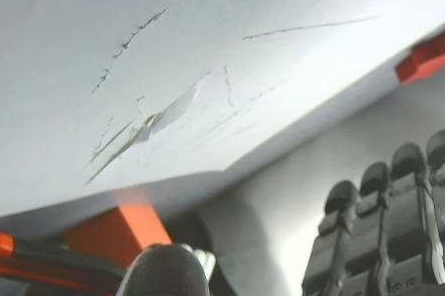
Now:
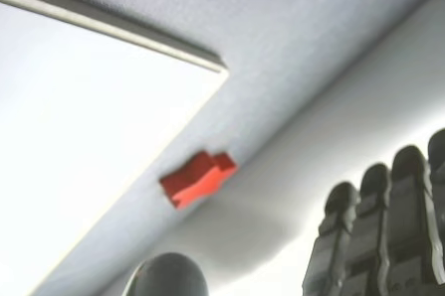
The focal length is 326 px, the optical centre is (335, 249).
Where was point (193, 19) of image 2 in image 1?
out of view
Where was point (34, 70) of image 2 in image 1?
out of view
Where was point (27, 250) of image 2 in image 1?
[342, 63]
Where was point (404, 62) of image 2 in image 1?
out of view
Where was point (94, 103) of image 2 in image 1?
out of view
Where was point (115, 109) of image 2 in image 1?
out of view
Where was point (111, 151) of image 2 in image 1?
out of view
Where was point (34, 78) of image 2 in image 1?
out of view
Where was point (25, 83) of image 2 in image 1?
out of view
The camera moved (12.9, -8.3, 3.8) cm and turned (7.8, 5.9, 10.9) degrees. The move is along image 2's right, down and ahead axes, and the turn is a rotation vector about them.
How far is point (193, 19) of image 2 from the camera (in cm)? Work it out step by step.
Same point in image 1: out of view, so can't triangulate
Depth by eye ≈ 12.4 cm
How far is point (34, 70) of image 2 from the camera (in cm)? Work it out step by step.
Same point in image 1: out of view, so can't triangulate
Depth by eye ≈ 9.0 cm
